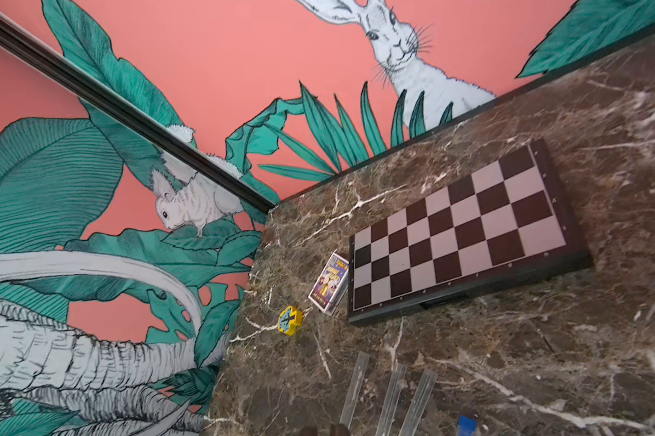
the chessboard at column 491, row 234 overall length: 0.273 m
